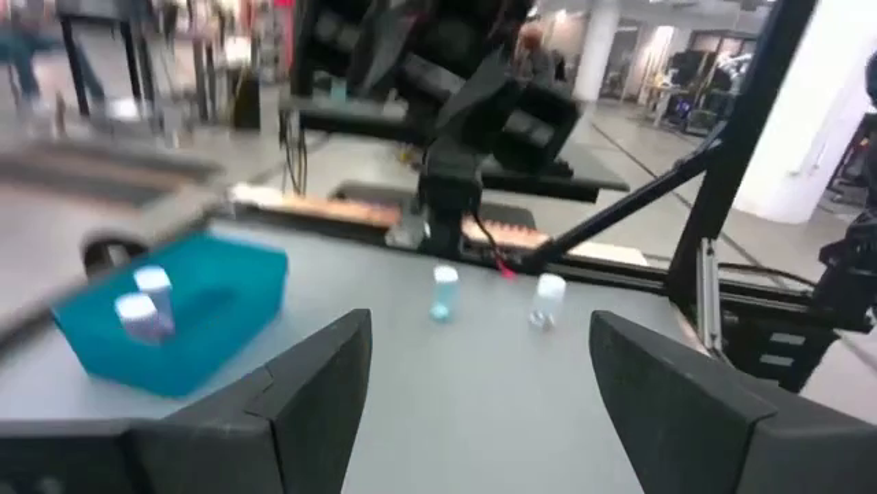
How far would my fingertips travel in a straight line to get to the white round cap at <134, 308>?
[A] 40.6 cm
[B] 67.5 cm
[A]
